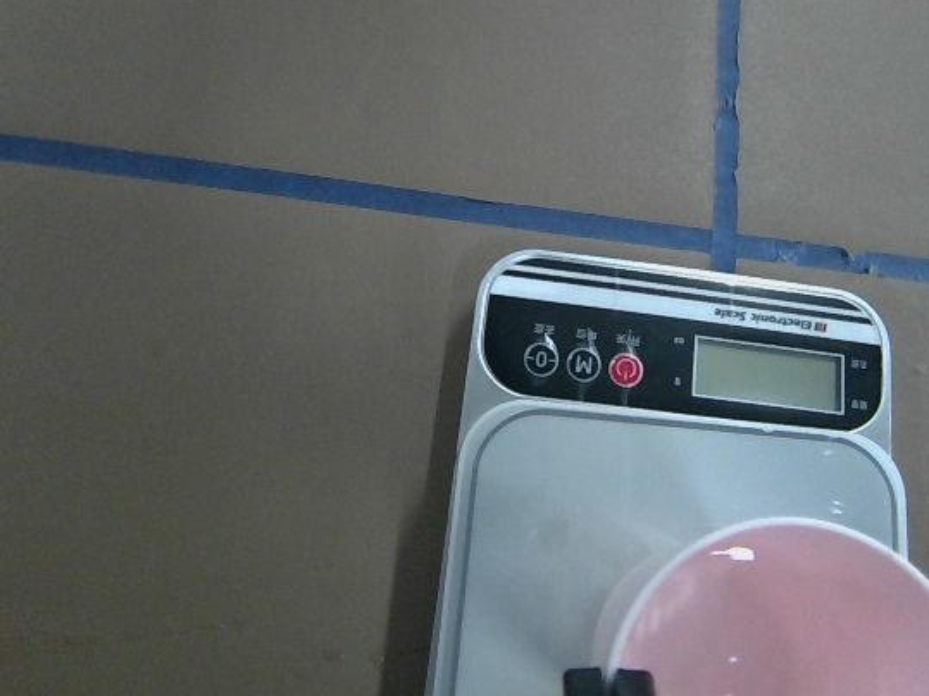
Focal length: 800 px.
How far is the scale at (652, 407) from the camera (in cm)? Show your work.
Real size ≈ 14.6 cm
Edge pixels: (456, 469), (906, 525)
Size in pixels = √((906 - 456)² + (525 - 469)²) = 453 px
Depth = focal length × real size / size in pixels = 800 × 14.6 / 453 = 25.8 cm
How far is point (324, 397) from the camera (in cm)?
28.0
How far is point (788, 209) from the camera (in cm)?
32.1
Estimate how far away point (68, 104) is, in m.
0.294
